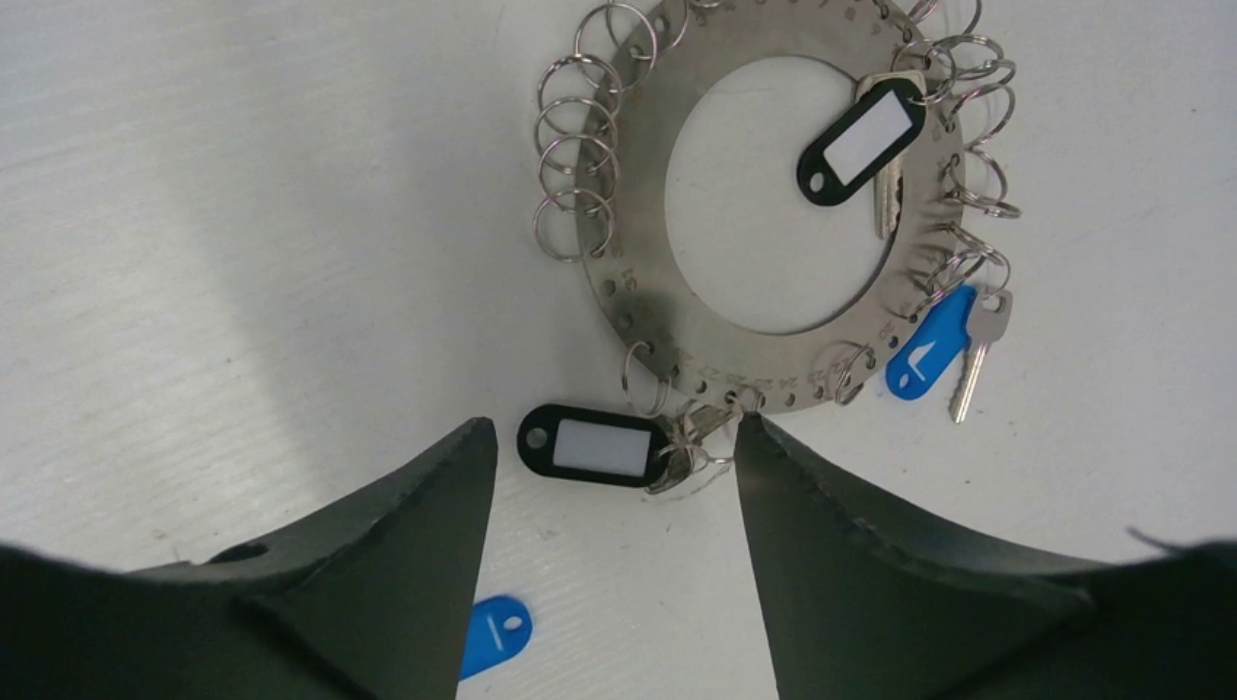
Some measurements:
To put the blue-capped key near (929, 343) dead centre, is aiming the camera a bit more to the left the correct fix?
no
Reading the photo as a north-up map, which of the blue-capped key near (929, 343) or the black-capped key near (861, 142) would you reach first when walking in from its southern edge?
the blue-capped key
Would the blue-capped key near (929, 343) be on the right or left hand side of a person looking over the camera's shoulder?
right
